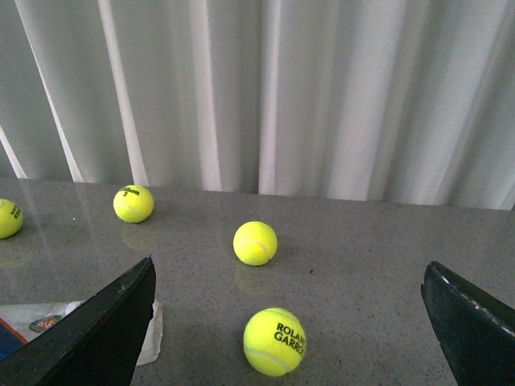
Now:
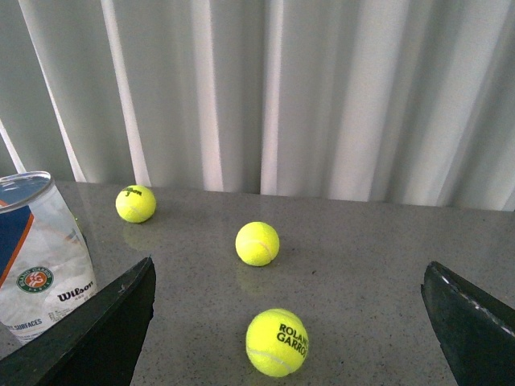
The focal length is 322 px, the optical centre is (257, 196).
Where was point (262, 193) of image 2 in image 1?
[260, 192]
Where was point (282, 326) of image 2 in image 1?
[280, 325]
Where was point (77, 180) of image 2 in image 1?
[75, 180]
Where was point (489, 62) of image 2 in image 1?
[486, 61]
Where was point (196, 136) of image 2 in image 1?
[194, 136]
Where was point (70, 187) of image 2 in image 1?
[68, 187]
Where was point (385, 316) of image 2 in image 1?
[382, 315]
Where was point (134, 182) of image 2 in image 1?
[132, 182]
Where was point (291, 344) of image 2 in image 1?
[289, 343]
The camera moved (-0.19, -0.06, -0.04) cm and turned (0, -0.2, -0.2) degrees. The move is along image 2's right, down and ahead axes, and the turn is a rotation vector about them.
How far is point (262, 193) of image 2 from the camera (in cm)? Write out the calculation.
Match in image 1: (260, 192)
Lens distortion: small
Corrected for the turn = (260, 192) rotated by (0, 0.2, 0.2) degrees = (261, 192)
Parallax in x = 261 - 262 = -1 px, too small to triangulate
Depth by eye ≈ 71.5 cm
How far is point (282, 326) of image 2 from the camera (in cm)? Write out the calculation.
Match in image 1: (280, 325)
Lens distortion: small
Corrected for the turn = (280, 325) rotated by (0, 0.2, 0.2) degrees = (281, 325)
Parallax in x = 281 - 282 = -1 px, too small to triangulate
Depth by eye ≈ 32.9 cm
